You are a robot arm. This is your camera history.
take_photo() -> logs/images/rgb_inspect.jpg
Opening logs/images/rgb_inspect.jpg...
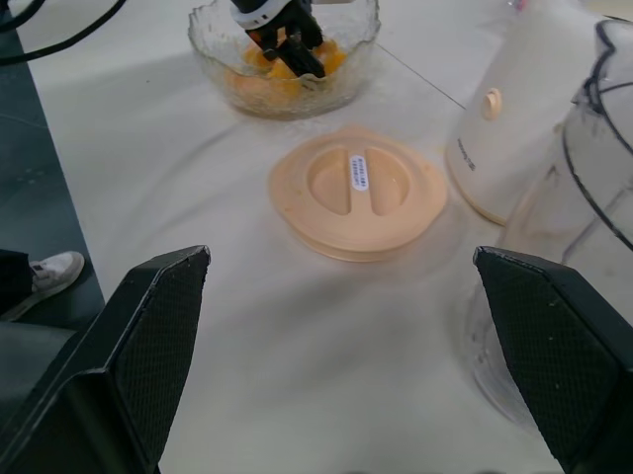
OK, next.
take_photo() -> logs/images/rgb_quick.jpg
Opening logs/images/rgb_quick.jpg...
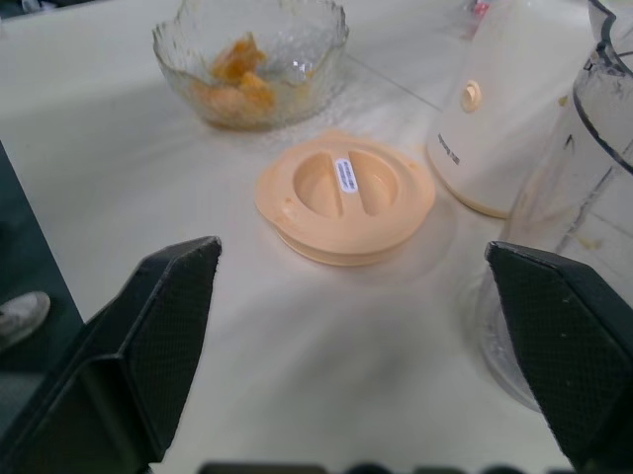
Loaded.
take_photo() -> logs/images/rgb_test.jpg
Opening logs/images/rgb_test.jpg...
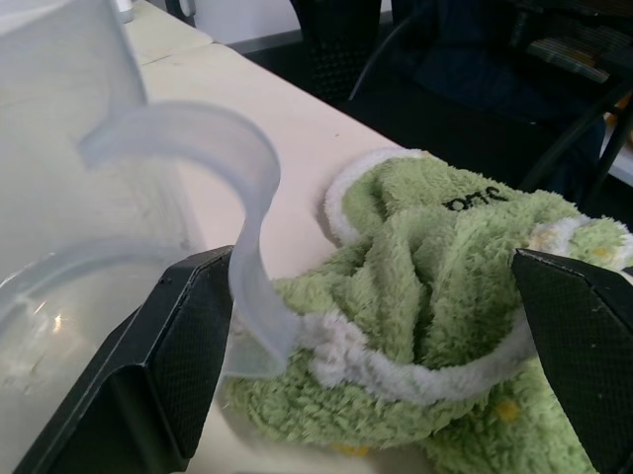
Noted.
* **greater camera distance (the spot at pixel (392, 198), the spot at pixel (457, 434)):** the spot at pixel (392, 198)
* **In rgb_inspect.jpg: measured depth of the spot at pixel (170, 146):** 36.4 cm
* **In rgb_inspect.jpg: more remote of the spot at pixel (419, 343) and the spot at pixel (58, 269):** the spot at pixel (58, 269)
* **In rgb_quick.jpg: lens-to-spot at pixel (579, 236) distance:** 13.7 cm
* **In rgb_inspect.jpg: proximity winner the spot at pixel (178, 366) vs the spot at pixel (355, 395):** the spot at pixel (178, 366)
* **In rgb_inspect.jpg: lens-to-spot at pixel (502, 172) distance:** 28.6 cm
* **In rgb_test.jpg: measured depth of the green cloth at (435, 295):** 10.2 cm
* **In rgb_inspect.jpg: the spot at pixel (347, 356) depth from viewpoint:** 24.7 cm
